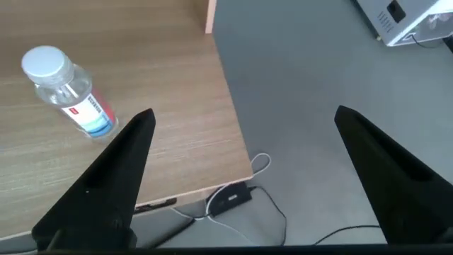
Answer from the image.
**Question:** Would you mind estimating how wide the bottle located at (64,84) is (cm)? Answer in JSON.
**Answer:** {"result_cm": 5.2}

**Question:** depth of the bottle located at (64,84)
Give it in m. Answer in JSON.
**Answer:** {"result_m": 0.244}

